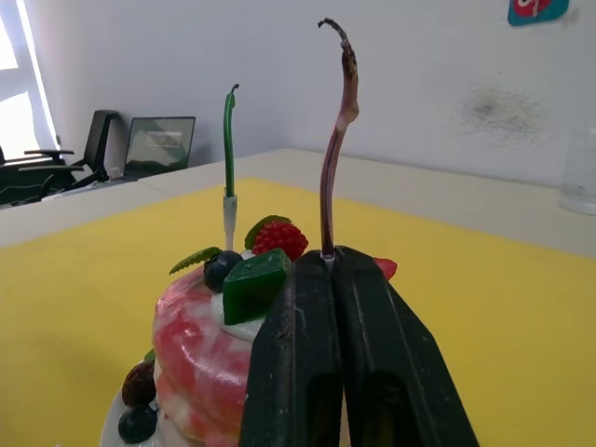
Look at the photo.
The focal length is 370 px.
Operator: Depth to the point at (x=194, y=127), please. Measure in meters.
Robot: 1.07 m
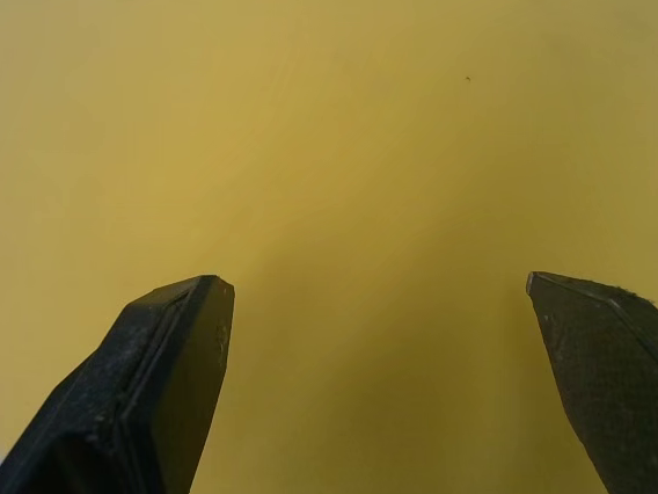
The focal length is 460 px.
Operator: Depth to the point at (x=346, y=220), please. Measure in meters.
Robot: 0.13 m
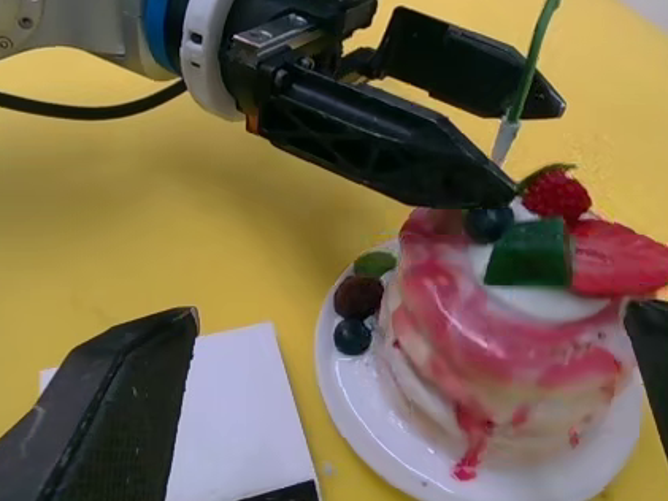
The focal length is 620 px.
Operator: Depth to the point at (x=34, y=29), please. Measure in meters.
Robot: 0.22 m
